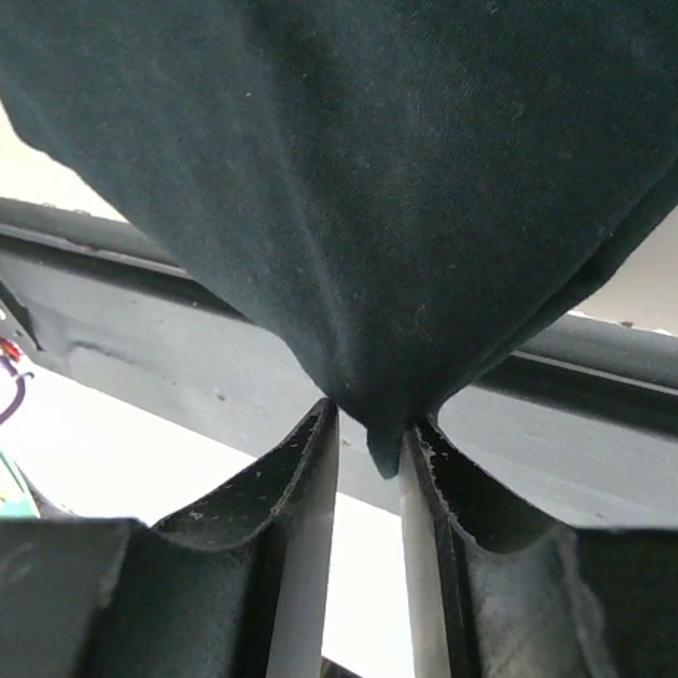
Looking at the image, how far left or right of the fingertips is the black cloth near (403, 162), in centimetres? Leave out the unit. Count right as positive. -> +0.8
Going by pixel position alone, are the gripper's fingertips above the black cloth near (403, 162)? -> no
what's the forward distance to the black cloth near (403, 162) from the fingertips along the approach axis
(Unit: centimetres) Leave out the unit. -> 2.4
